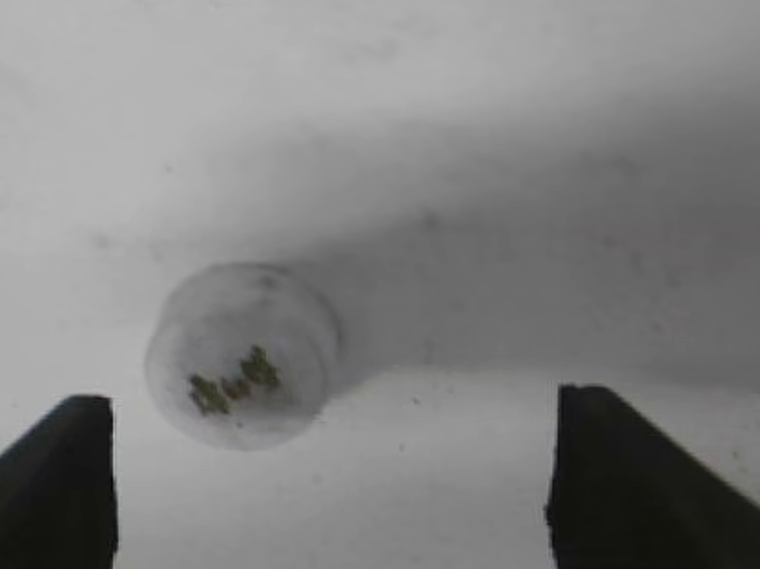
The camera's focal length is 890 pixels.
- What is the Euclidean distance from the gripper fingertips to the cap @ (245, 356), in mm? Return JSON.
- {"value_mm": 37}
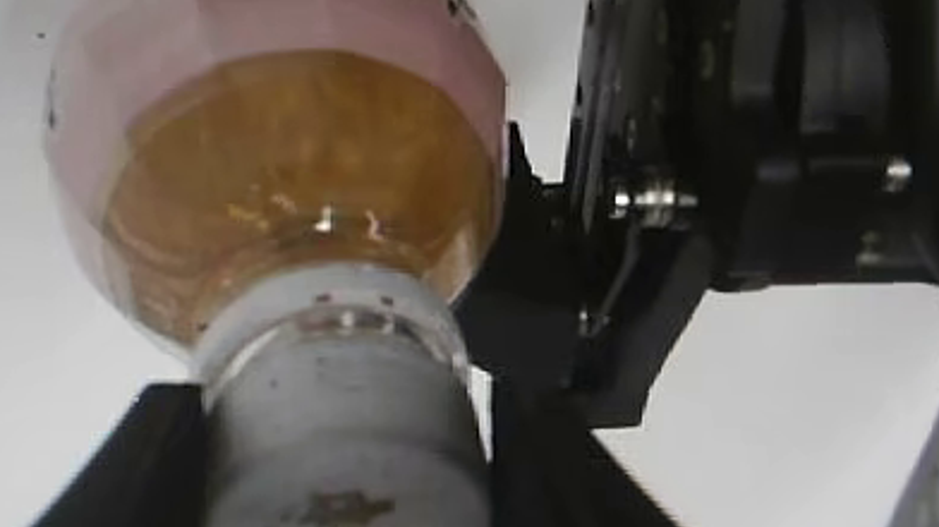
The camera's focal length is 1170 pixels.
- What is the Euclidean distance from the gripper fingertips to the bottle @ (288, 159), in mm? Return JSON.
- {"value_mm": 36}
